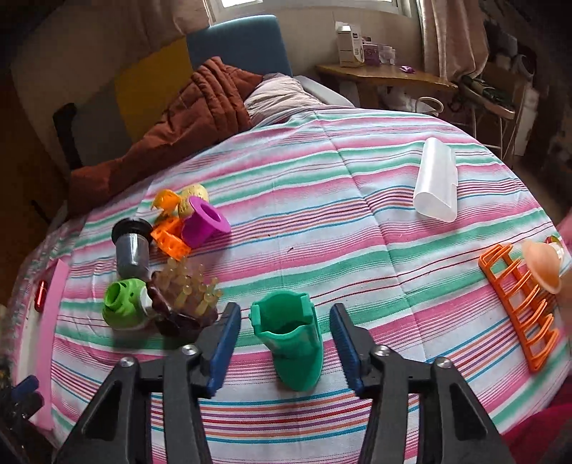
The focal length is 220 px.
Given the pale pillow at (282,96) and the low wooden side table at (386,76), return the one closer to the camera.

Pretty sure it's the pale pillow.

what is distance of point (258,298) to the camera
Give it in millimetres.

It's about 182 millimetres away.

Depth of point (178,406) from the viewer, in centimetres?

4.7 centimetres or so.

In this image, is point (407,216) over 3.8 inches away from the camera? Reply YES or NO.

YES

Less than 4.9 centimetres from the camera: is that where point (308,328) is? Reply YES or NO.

NO

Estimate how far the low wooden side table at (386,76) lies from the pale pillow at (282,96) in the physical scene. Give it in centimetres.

Around 44.3 centimetres, point to point.

